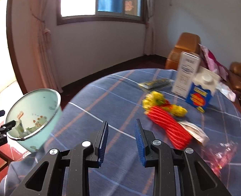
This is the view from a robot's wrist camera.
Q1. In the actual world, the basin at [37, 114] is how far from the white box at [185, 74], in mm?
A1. 550 millimetres.

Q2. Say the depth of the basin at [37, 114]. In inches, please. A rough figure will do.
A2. 14 inches.

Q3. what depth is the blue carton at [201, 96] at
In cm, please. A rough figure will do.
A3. 24 centimetres.

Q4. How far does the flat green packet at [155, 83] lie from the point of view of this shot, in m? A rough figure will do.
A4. 0.33 metres.

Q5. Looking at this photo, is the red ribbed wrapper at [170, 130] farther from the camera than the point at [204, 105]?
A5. Nope.

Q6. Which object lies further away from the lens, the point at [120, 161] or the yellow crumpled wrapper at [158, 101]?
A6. The yellow crumpled wrapper at [158, 101].

